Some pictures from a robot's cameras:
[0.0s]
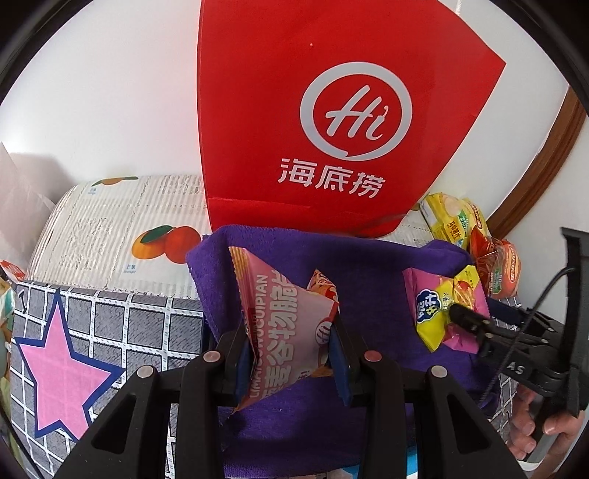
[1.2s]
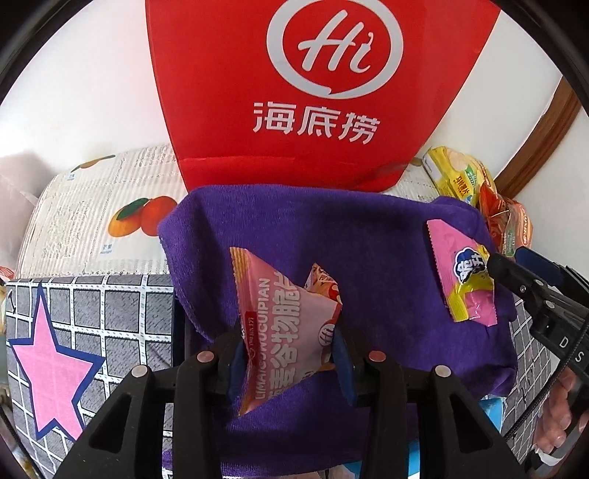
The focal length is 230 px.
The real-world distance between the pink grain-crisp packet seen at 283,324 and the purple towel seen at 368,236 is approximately 14.0 cm.
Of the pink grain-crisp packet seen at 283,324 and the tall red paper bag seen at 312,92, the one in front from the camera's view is the pink grain-crisp packet.
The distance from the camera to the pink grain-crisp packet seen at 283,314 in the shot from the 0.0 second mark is 9.4 cm.
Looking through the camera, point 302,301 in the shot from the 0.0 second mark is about 9.9 cm away.
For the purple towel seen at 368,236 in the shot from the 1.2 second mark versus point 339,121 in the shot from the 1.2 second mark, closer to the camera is point 339,121 in the shot from the 1.2 second mark.
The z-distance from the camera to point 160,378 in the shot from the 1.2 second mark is 6.5 cm.
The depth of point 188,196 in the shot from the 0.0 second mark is 26.3 cm.
